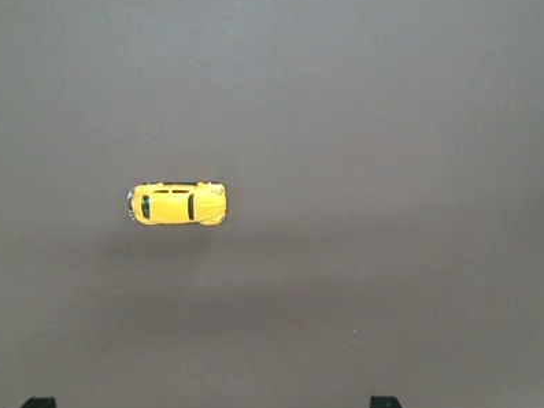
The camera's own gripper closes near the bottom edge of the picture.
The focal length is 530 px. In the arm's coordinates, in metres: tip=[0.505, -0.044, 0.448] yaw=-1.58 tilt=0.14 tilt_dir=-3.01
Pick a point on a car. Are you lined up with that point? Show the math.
Car: pixel (177, 203)
Going straight down, the gripper lands at: (231, 170)
Error right in the image ≈ -0.060 m
Error up in the image ≈ -0.030 m
Image right, in the arm's axes = (cos(yaw), sin(yaw)) = (cos(-1.58), sin(-1.58)) = (-0.009, -1.000)
Image up, in the arm's axes = (-sin(yaw), cos(yaw)) = (1.000, -0.009)
Move = error right * image right + error up * image up = -0.060 * (-0.009, -1.000) + (-0.030) * (1.000, -0.009) = (-0.029, 0.060) m
New position = tip + move = (0.505, -0.044) + (-0.029, 0.060) = (0.476, 0.016) m
Length of the move = sqrt((-0.029)^2 + 0.060^2) = 0.067 m
Lined up (within 0.02 m)? 0.067 >= 0.02, so no
